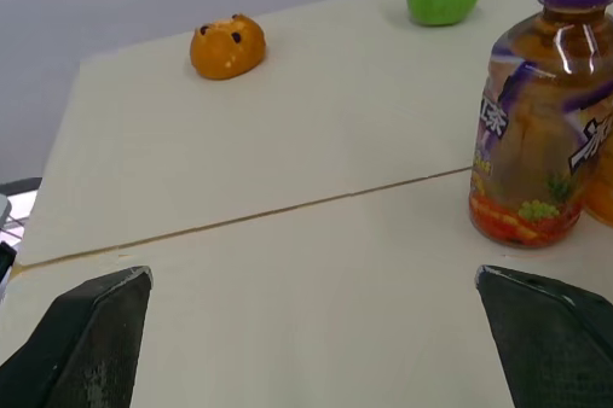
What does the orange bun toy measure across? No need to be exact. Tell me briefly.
roughly 8 cm
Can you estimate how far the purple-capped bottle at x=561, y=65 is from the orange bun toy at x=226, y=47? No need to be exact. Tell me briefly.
Approximately 35 cm.
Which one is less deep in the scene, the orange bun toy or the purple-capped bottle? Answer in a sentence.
The purple-capped bottle is closer to the camera.
